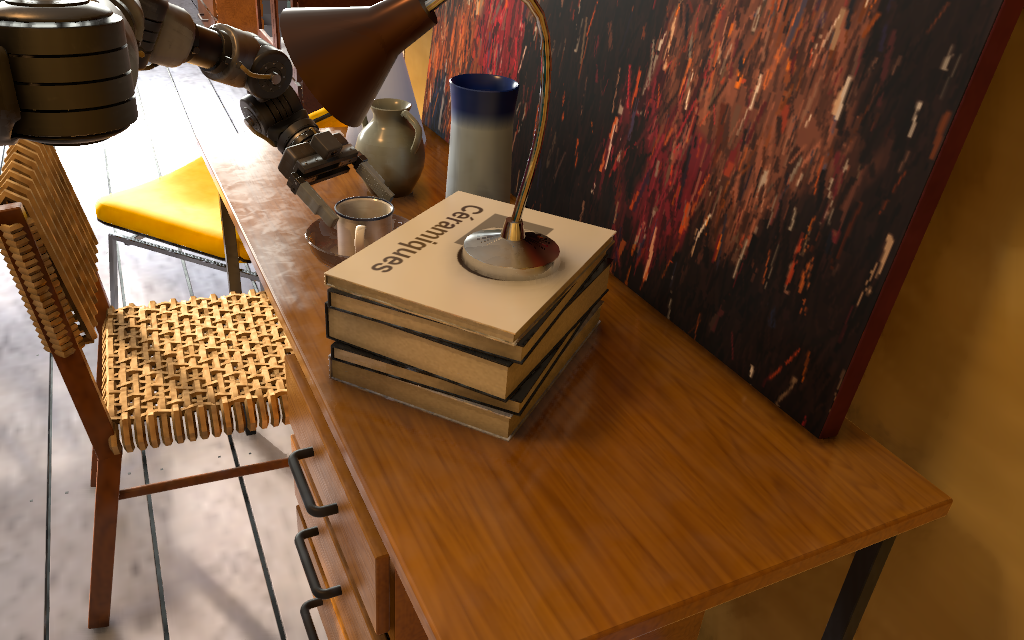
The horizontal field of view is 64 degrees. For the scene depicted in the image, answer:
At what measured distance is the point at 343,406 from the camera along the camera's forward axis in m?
0.94

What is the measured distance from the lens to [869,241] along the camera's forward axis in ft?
2.85

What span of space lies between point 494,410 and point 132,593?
1.11 m

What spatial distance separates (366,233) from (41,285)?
474mm

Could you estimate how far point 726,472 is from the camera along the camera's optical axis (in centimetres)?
89.1

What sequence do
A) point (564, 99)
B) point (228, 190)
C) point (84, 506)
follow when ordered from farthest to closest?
point (84, 506) → point (228, 190) → point (564, 99)

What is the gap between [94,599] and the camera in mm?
1500

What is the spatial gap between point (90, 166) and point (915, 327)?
349.6 cm

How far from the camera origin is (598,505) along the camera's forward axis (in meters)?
0.83

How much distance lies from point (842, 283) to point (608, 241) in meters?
0.30

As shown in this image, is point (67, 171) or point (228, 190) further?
point (67, 171)

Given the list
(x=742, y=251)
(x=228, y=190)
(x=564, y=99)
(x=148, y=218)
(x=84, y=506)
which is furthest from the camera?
(x=148, y=218)

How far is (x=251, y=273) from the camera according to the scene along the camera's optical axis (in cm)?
211.4

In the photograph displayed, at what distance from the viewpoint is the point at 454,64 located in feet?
5.62

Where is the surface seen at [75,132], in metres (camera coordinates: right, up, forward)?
(-0.344, 0.148, 0.644)

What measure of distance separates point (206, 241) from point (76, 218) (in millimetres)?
608

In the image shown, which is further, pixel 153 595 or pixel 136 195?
pixel 136 195

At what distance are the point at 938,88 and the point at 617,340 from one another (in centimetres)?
49.1

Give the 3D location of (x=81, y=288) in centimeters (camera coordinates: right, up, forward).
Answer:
(-70.2, 5.1, 133.3)

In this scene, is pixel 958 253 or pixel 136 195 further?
pixel 136 195

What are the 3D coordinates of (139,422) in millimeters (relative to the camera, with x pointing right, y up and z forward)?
(-626, -172, 1373)

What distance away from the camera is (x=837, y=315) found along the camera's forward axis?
2.992ft

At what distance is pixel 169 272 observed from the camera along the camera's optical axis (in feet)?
9.05
